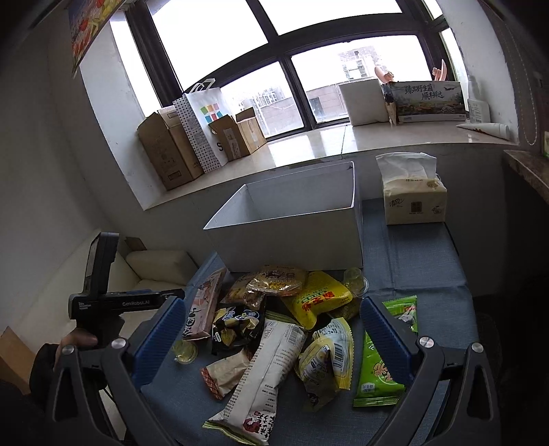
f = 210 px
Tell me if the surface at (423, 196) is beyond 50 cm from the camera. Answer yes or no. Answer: no
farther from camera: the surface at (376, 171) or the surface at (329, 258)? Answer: surface at (376, 171)
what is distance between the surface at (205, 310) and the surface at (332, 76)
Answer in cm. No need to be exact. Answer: 105
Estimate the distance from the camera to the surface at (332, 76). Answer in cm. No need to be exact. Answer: 74
